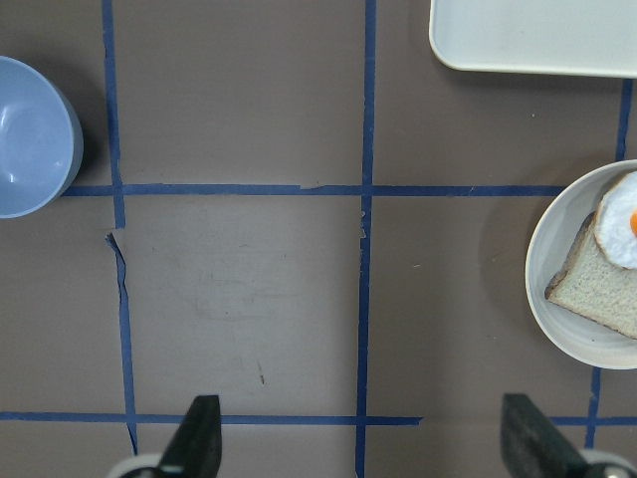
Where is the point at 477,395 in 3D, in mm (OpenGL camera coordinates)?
(161, -160, -477)

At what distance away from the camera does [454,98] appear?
0.431m

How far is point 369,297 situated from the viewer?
461 millimetres

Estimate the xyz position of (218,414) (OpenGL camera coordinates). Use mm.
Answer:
(-32, -54, -145)

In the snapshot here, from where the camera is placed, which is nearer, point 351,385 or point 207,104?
point 207,104

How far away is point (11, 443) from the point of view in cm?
48.6

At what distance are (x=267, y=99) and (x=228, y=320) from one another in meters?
0.219

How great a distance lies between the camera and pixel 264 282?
0.459 meters

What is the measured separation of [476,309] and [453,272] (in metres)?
0.045

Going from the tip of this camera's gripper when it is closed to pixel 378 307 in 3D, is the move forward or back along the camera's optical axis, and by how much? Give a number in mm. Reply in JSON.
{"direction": "forward", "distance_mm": 302}

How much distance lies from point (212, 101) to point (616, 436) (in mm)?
536

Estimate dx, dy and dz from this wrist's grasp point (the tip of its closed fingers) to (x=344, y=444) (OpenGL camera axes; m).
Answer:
(0.013, -0.157, -0.325)

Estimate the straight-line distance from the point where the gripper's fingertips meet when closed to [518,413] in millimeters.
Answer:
52

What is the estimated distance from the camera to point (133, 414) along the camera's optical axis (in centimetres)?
48.1

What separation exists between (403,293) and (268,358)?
15.2cm

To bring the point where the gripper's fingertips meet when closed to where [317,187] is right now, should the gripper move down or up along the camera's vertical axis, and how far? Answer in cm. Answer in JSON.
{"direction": "up", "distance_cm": 10.9}

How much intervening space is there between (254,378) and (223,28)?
34.1cm

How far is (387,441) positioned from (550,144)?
1.114 feet

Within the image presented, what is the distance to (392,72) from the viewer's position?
42.8 cm

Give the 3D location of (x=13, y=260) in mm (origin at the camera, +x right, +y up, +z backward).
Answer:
(-304, -19, -455)

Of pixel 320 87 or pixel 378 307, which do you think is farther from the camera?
pixel 378 307

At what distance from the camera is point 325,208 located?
0.447 metres

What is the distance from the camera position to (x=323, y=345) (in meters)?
0.468

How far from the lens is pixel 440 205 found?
1.465 ft
